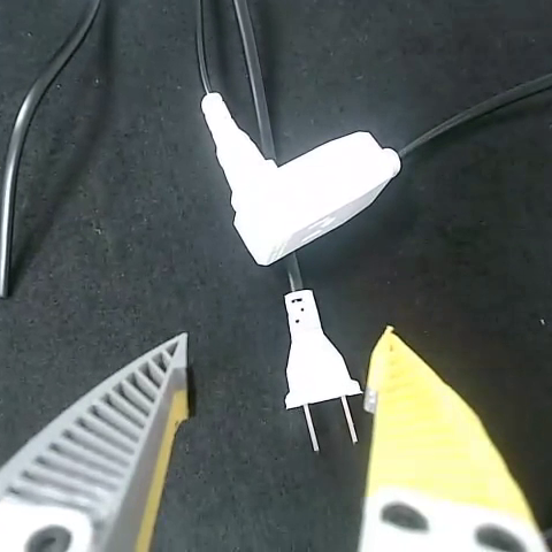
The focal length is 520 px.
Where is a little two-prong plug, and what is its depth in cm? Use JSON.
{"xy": [320, 370], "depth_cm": 17.5}
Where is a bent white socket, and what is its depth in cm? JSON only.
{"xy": [306, 201], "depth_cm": 16.5}
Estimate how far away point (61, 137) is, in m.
0.20
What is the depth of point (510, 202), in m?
0.19
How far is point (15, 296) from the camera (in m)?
0.19
